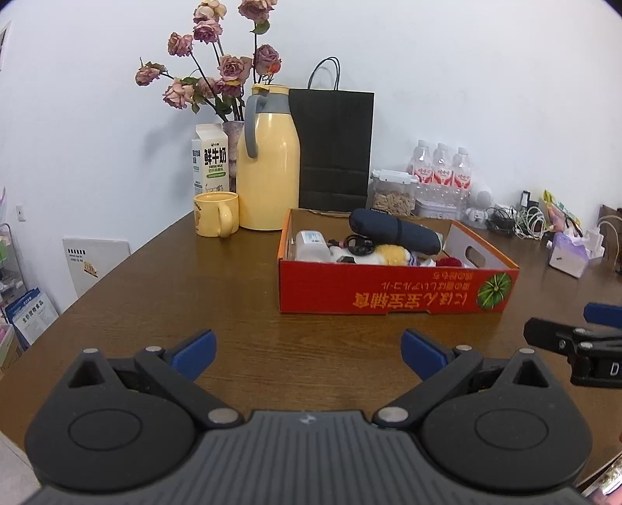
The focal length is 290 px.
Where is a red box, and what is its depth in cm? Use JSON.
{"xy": [311, 288], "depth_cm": 32.7}
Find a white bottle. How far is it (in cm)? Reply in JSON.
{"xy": [463, 171], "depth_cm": 72.9}
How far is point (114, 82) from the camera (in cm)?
69.2
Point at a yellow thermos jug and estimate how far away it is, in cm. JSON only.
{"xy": [268, 146], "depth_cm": 54.4}
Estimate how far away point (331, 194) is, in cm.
71.5
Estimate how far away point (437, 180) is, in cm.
73.7
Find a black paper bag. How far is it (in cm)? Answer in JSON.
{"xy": [333, 121], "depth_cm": 64.8}
